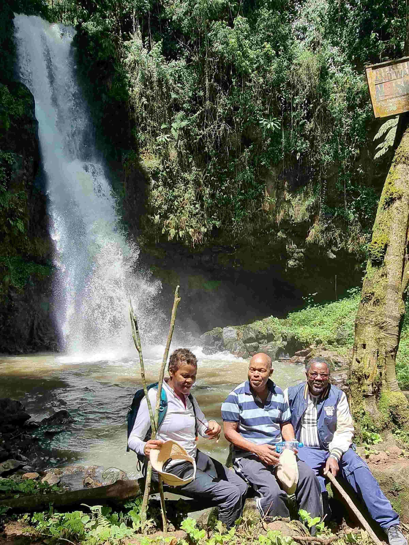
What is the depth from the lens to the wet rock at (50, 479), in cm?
448.8
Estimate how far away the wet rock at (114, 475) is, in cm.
458.6
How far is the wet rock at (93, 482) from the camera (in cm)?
447.7
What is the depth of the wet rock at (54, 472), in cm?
484.0
